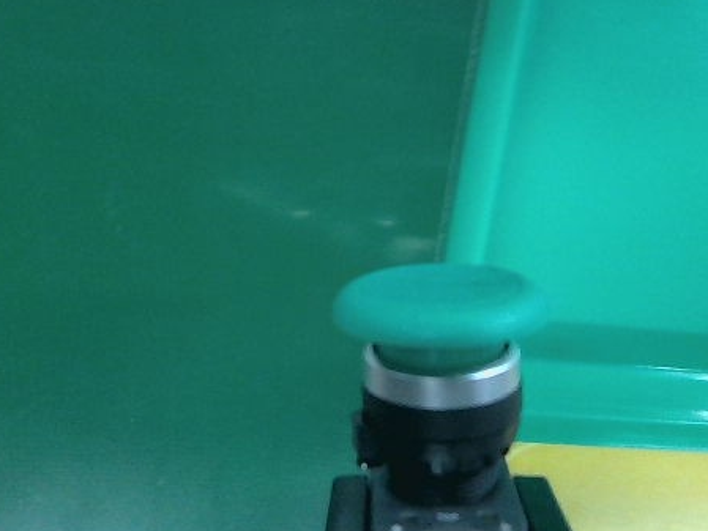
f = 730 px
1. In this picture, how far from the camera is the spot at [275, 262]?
21.2 cm.
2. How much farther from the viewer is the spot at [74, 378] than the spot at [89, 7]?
3.2 cm.
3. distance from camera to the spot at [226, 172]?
20.3 cm.
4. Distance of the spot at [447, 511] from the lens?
13.5 cm.
